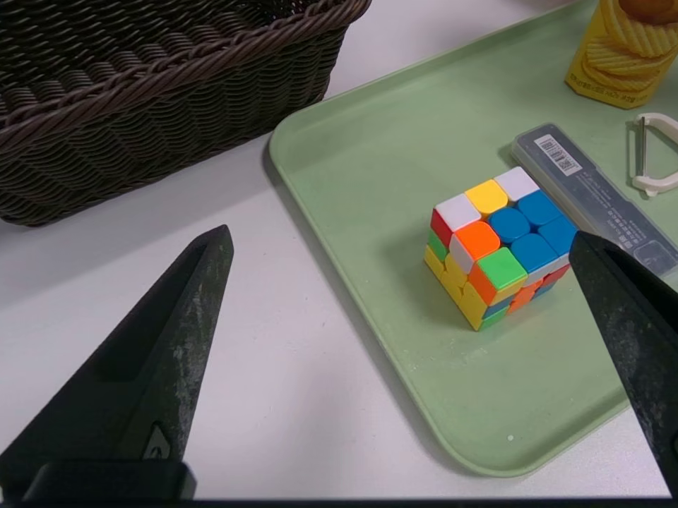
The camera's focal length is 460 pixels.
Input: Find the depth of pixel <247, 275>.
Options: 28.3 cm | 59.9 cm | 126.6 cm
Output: 28.3 cm
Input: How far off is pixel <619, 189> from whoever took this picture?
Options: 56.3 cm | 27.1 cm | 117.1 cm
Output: 27.1 cm
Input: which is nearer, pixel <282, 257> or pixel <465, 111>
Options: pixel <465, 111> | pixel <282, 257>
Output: pixel <282, 257>
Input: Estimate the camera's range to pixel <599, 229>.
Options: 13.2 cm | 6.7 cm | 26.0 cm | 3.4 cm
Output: 26.0 cm
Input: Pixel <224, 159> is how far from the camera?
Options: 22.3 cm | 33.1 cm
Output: 33.1 cm
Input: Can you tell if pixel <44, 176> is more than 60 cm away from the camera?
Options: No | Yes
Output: No
